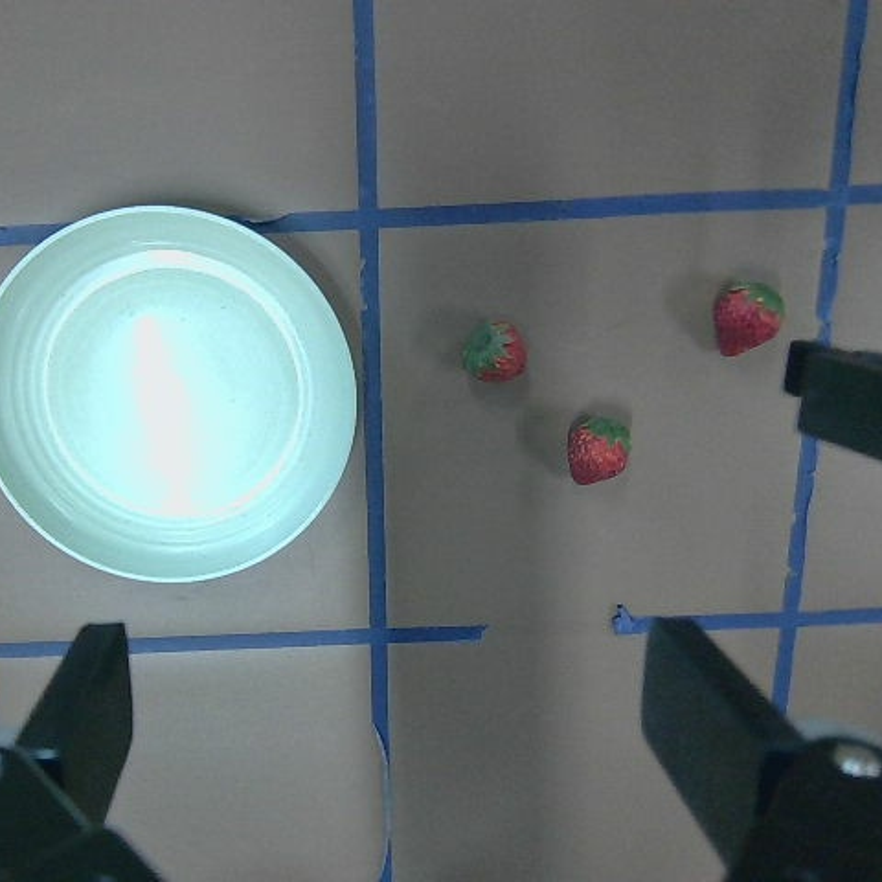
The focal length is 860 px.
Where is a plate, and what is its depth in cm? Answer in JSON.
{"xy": [164, 394], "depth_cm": 45.8}
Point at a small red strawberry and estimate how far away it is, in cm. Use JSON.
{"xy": [746, 313], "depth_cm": 42.6}
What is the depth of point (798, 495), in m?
0.482
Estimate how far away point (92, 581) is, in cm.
49.6
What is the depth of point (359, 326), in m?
0.454
